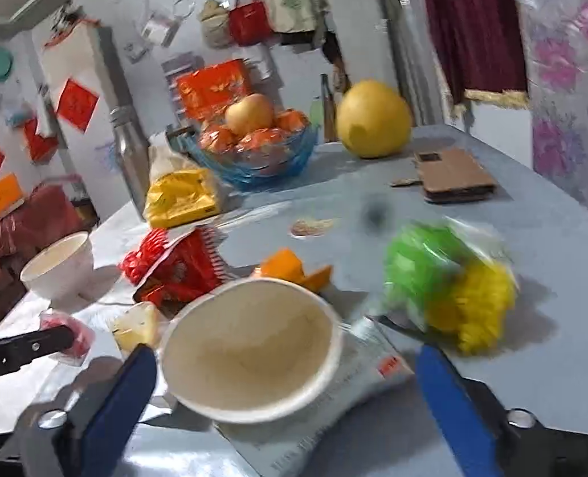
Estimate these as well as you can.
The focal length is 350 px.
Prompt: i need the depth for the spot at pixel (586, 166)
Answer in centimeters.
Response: 41.6 cm

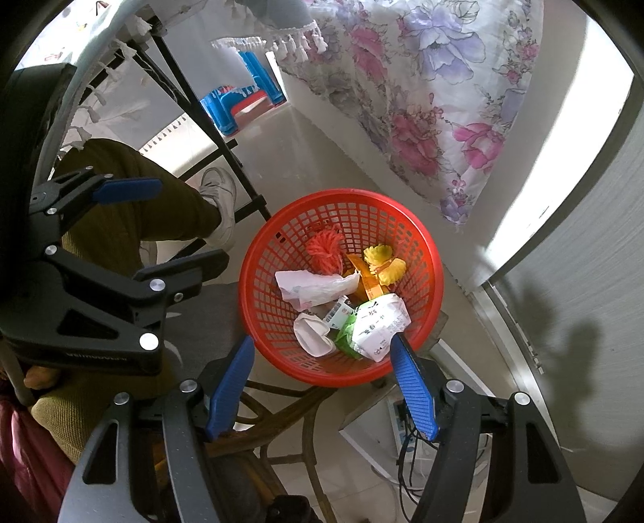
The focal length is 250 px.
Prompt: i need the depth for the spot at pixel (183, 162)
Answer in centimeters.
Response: 109.1 cm

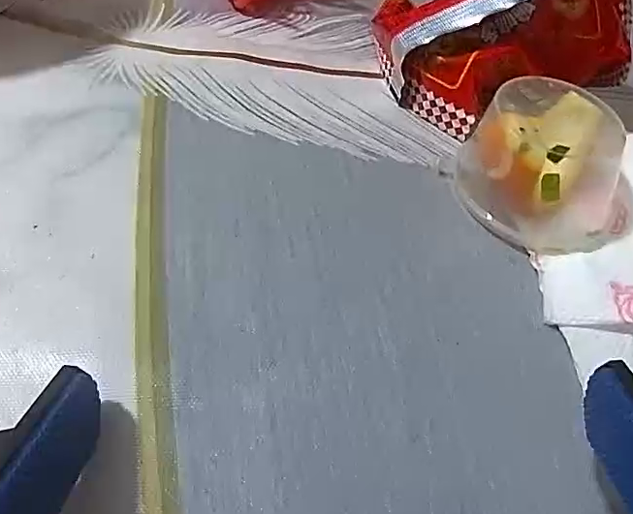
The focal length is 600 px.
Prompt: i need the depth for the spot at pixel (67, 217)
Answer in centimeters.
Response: 14.9 cm

